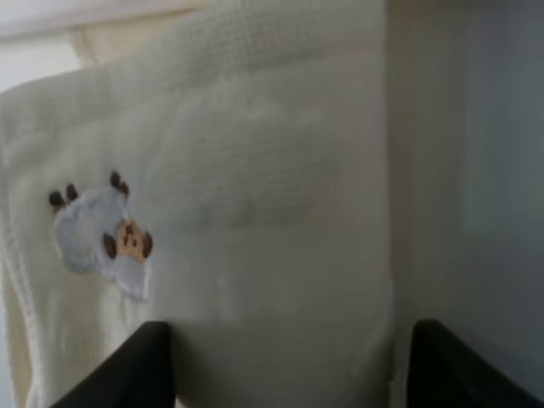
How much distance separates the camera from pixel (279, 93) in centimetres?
Roughly 11.0 centimetres.
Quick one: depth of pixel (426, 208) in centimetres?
Looks like 12.0 centimetres.
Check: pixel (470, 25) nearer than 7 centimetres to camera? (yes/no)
no
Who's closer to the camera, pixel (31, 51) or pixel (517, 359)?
Pixel (517, 359), I think.
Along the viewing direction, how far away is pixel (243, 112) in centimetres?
It's 11.1 centimetres away.
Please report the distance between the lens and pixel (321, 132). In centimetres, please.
Roughly 11.1 centimetres.
